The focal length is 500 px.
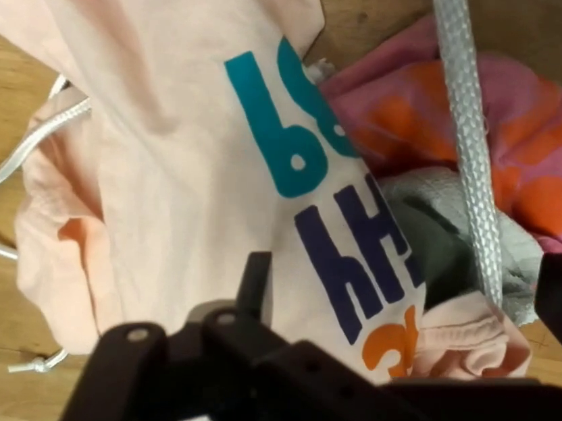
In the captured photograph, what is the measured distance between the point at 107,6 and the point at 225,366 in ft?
0.548

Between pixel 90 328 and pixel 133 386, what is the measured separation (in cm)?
20.2

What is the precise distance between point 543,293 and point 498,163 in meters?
0.087

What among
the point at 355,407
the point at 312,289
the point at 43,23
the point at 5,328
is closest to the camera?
the point at 355,407

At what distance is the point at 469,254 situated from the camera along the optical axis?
0.762 feet

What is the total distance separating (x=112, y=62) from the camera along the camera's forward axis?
203 mm

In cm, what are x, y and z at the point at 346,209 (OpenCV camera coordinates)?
(2.6, 0.0, 19.6)

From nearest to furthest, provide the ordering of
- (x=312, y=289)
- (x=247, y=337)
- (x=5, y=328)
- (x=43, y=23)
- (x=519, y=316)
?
(x=247, y=337) → (x=312, y=289) → (x=43, y=23) → (x=519, y=316) → (x=5, y=328)

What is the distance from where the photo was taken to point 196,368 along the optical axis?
114 millimetres

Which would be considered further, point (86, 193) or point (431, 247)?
point (86, 193)

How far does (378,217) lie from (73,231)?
15.5 centimetres

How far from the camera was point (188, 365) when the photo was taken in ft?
0.369

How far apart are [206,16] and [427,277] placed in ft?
0.499

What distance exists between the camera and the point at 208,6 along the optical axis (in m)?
0.201

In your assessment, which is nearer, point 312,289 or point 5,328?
point 312,289

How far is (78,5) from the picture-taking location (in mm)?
203

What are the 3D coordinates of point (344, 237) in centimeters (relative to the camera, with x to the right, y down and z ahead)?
(2.5, 1.1, 19.4)

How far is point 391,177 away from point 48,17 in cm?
16.5

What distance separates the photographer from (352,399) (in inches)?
3.26

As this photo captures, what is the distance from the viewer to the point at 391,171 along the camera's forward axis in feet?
0.802

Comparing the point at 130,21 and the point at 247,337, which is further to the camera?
the point at 130,21

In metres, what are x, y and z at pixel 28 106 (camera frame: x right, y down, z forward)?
(-0.140, -0.058, 0.285)

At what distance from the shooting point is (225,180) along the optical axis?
19.6cm
